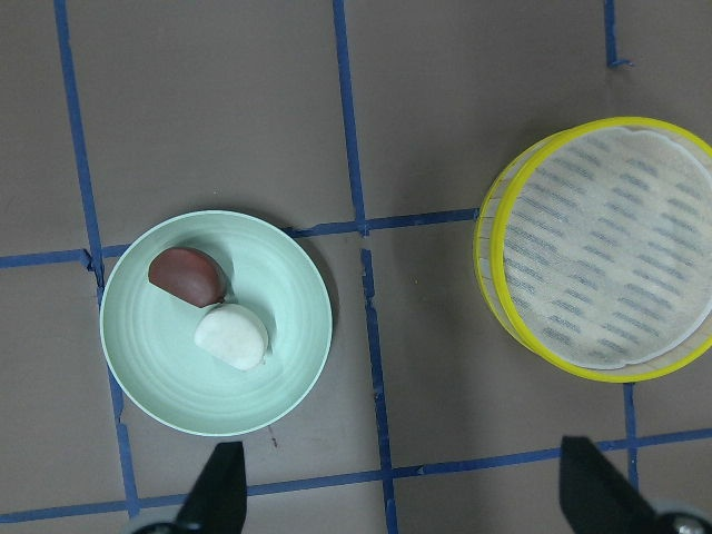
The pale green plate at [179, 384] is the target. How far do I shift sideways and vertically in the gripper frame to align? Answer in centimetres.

left: 18.0cm, down: 8.4cm

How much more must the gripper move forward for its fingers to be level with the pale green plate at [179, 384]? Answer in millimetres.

307mm

